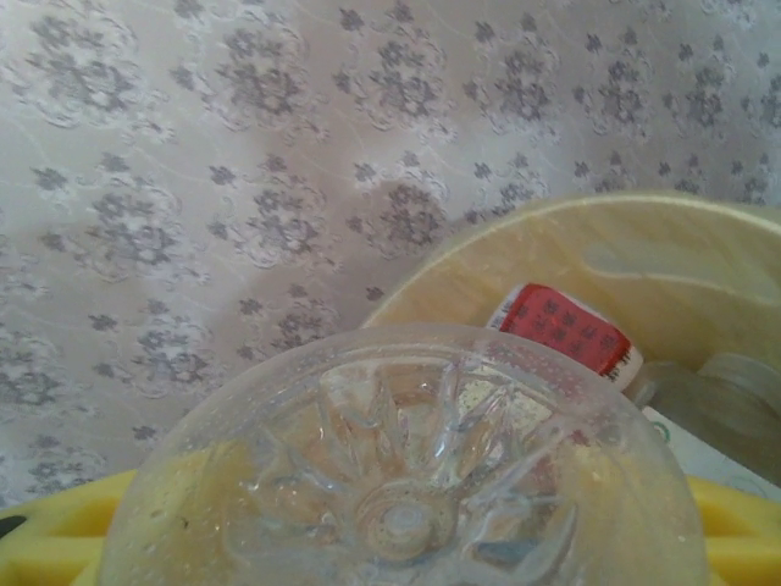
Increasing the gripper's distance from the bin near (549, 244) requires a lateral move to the left.
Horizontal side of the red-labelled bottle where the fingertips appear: left
